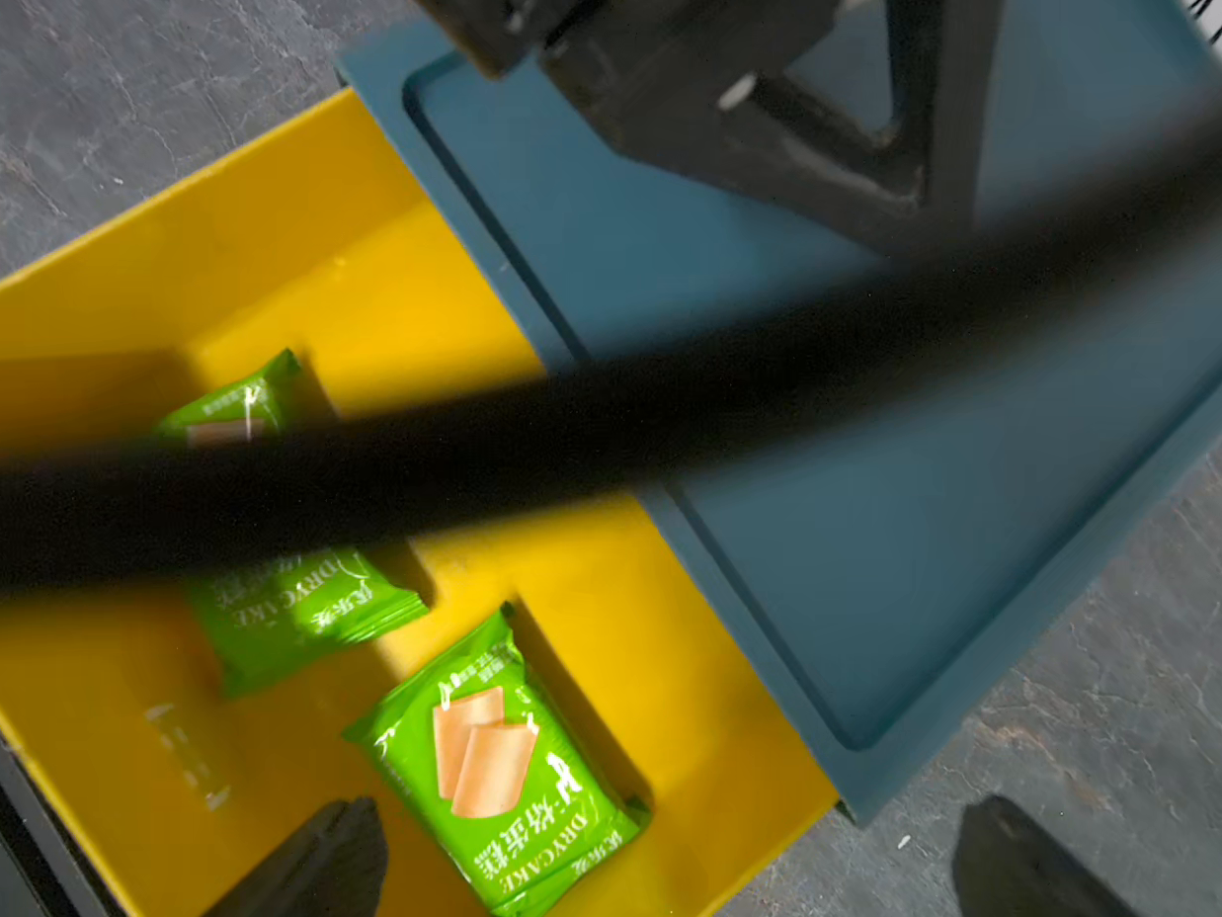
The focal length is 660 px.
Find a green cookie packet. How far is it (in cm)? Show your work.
Location: (467, 742)
Endpoints: (423, 669), (570, 886)
Size in pixels = sqrt((570 - 423)^2 + (886 - 669)^2) = 262 px
True size: about 6.8 cm
Depth = focal length * true size / size in pixels = 660 * 6.8 / 262 = 17.1 cm
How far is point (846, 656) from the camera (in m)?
0.14
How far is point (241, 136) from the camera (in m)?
0.34
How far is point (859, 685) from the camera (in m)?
0.14
